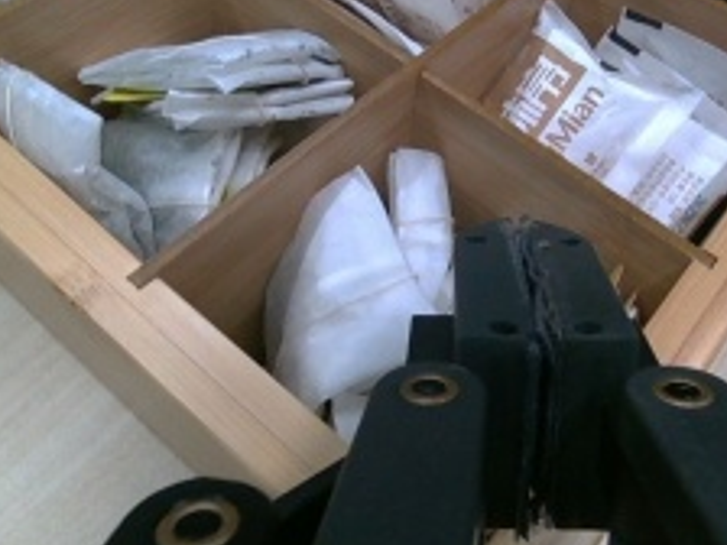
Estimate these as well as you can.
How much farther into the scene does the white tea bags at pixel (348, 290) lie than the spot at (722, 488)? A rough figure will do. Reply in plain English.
That's about 8 centimeters.

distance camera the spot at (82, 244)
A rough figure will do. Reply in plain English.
12 centimeters.

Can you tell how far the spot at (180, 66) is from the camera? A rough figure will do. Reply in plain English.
Roughly 14 centimeters.

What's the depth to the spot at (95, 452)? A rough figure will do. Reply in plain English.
It's 18 centimeters away.

